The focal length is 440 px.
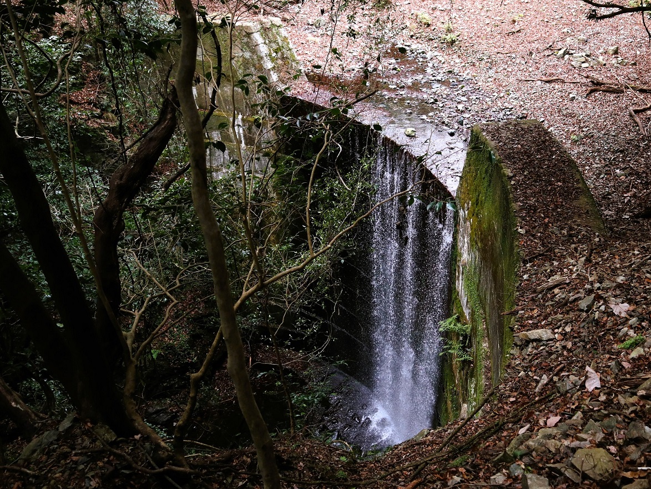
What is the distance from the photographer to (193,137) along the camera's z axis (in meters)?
1.34

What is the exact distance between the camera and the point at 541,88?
919 cm

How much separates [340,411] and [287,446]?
216 inches

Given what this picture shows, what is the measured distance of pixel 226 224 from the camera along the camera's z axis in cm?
514

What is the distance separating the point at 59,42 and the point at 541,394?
26.4 ft

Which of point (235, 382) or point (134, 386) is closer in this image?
point (235, 382)

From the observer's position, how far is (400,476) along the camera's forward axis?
112 inches

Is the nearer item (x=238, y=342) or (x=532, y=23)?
(x=238, y=342)

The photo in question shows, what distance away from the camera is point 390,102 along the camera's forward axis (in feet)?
32.4

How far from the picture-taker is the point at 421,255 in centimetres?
760

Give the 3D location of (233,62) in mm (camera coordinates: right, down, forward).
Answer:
(-2346, -4654, 11173)

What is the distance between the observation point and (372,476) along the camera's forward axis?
10.0ft

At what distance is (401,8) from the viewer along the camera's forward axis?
13.6m

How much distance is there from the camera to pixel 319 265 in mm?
7070

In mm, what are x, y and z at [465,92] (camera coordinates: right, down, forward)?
(3177, -3436, 9873)

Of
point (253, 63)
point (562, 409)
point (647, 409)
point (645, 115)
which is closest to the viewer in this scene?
point (647, 409)

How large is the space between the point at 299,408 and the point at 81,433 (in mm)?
4359

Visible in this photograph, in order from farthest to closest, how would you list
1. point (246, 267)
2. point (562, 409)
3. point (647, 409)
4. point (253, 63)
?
point (253, 63), point (246, 267), point (562, 409), point (647, 409)

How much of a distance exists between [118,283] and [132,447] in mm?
1030

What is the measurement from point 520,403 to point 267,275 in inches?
163

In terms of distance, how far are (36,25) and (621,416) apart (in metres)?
4.41

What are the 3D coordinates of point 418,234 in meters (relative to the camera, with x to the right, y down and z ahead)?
(1.60, -0.18, 7.53)

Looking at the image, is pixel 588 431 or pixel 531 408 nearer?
pixel 588 431
